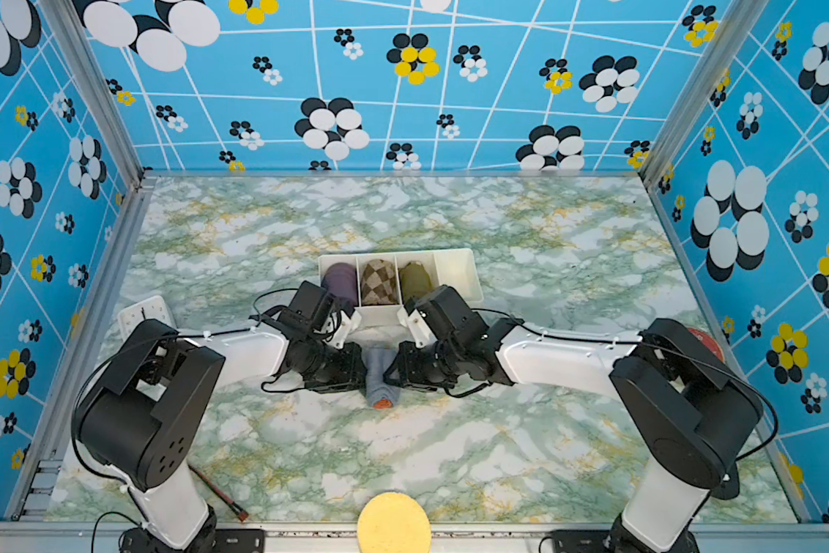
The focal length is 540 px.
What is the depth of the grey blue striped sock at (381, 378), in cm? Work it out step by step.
Edges: (381, 346), (381, 410)
True size: about 10.1 cm
Apparent size = 410 - 346 = 64 px
Depth = focal length * true size / apparent size = 540 * 10.1 / 64 = 85.2 cm
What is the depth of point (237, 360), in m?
0.587
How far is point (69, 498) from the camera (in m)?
0.807
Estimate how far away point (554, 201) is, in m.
1.174
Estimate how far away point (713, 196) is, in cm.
106.1
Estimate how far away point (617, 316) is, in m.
0.998
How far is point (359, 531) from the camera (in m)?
0.751
